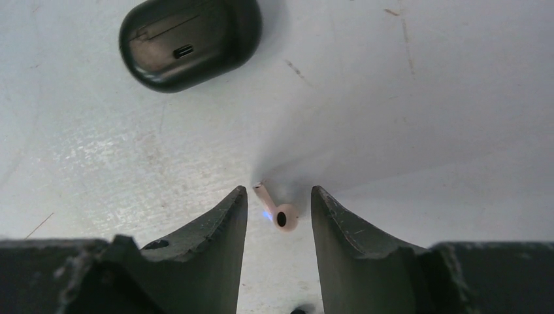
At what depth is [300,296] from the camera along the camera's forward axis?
177 millimetres

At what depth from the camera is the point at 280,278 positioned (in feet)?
0.57

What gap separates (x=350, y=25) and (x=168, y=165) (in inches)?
4.75

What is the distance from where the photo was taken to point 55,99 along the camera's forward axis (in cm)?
16.1

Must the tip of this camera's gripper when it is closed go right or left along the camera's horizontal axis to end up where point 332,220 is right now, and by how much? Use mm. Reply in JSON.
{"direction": "right", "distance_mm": 19}

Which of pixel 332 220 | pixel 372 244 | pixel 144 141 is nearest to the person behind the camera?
pixel 372 244

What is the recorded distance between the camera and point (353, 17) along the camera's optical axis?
0.400ft

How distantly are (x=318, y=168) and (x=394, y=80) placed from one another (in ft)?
0.18

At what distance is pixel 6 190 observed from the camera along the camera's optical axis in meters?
0.19

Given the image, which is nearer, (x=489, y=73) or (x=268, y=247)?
(x=489, y=73)

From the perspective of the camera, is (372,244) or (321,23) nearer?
(372,244)

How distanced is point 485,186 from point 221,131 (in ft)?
0.44

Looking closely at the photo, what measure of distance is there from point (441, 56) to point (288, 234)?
11.8cm

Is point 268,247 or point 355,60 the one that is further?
point 268,247

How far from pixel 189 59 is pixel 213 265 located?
3.36 inches

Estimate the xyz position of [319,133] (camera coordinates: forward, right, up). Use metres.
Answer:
(0.141, 0.020, 0.012)

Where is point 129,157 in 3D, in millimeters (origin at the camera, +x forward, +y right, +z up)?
(165, -88, 0)

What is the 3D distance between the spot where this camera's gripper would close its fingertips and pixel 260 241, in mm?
39

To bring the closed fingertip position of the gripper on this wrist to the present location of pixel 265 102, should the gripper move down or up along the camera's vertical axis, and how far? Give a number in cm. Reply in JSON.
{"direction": "up", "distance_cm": 4.5}

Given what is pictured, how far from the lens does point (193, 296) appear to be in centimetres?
6.0

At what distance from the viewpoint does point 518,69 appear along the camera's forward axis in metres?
0.12

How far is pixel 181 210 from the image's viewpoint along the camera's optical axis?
0.17 m

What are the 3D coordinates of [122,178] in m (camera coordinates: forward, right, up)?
(0.171, -0.096, -0.013)

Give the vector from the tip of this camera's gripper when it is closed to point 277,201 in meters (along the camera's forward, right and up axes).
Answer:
(0.008, 0.000, -0.007)

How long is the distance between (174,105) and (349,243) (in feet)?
0.39

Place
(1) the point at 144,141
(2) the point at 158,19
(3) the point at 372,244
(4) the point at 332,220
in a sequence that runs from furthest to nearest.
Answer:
(1) the point at 144,141 > (2) the point at 158,19 > (4) the point at 332,220 > (3) the point at 372,244

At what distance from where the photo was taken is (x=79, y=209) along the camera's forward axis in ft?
0.61
